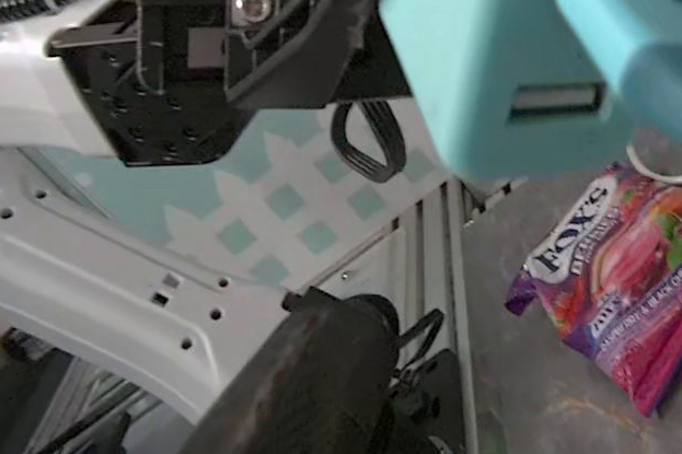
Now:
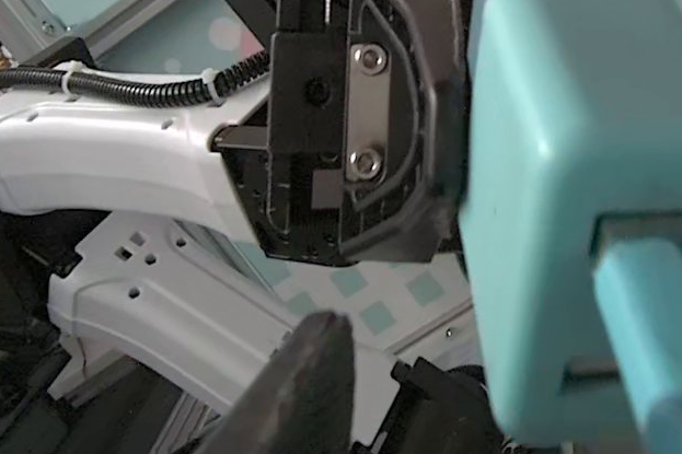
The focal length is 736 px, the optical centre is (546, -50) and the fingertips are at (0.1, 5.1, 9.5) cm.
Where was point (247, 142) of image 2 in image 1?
[93, 40]
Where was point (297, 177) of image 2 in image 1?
[170, 35]
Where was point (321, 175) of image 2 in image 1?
[198, 33]
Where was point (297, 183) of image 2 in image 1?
[170, 41]
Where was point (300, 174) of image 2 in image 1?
[174, 31]
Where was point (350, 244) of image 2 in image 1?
[241, 87]
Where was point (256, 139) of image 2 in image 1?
[103, 31]
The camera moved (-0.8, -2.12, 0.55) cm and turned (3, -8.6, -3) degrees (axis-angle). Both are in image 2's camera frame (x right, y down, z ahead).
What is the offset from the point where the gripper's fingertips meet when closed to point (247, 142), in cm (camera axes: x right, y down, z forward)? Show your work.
In image 1: (93, 40)
Lens distortion: small, but non-square pixels can throw off triangulation
Estimated depth ≈ 30.7 cm
Right of the camera ≈ -12.5 cm
Down from the camera ≈ 7.5 cm
From the fingertips = (right, down, depth) - fingertips = (-12.5, 7.5, 30.7) - (0.1, 5.1, 9.5) = (-12.6, 2.4, 21.2) cm
Between the fingers? no
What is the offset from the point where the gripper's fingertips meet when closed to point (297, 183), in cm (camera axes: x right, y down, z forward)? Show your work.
In image 1: (170, 41)
Lens distortion: small, but non-square pixels can throw off triangulation
Estimated depth ≈ 18.7 cm
Right of the camera ≈ -6.3 cm
Down from the camera ≈ 5.5 cm
From the fingertips = (right, down, depth) - fingertips = (-6.3, 5.5, 18.7) - (0.1, 5.1, 9.5) = (-6.4, 0.4, 9.2) cm
Between the fingers? no
